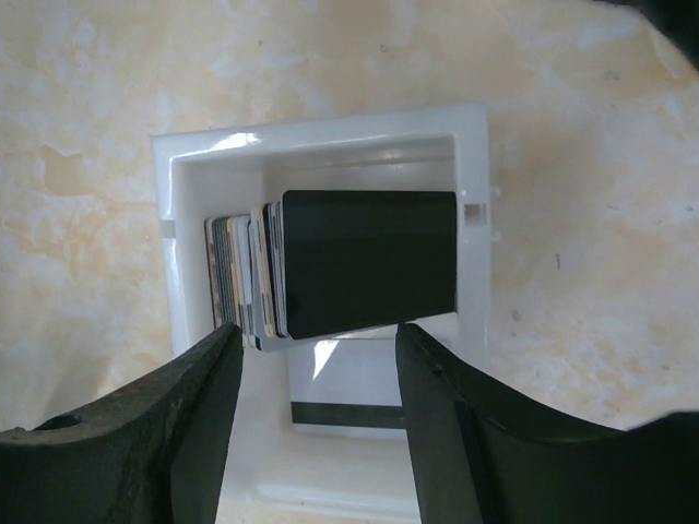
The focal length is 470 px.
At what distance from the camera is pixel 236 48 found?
0.241 meters

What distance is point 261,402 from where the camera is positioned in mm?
246

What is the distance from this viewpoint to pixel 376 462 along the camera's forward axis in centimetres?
23.7

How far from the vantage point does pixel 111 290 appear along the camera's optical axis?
0.278 meters

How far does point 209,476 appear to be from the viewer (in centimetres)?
10.6

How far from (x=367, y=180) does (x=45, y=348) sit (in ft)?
0.772

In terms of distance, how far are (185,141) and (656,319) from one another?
0.702 ft

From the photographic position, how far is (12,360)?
0.997 ft

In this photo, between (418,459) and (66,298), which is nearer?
(418,459)

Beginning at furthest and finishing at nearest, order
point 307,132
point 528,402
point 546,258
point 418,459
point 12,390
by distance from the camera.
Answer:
point 12,390, point 546,258, point 307,132, point 418,459, point 528,402

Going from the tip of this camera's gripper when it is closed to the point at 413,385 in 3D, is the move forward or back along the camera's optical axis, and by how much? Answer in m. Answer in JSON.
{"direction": "back", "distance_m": 0.026}

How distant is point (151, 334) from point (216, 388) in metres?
0.185

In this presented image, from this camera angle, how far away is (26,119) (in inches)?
10.88

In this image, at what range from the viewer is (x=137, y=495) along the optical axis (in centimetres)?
6.6

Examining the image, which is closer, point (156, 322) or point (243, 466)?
point (243, 466)

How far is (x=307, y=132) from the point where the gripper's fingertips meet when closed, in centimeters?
6.6

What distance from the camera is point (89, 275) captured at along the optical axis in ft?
0.921

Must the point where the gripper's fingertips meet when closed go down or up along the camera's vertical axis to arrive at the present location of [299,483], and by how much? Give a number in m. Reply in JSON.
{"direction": "down", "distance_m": 0.084}

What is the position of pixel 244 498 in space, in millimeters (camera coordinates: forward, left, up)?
(221, 50, -113)

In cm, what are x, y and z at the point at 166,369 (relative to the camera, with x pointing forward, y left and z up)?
(10.2, 4.0, -2.4)

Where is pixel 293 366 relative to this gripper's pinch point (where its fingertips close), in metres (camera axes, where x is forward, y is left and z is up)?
(0.107, 0.022, -0.035)

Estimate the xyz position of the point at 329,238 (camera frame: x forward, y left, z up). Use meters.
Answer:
(0.183, 0.008, 0.009)

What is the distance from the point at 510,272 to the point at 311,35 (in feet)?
0.493

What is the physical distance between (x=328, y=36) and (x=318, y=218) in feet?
0.347

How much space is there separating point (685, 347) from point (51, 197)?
1.135ft

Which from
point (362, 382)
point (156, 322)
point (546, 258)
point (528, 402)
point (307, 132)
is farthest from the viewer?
point (156, 322)

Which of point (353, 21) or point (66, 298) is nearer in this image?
point (353, 21)
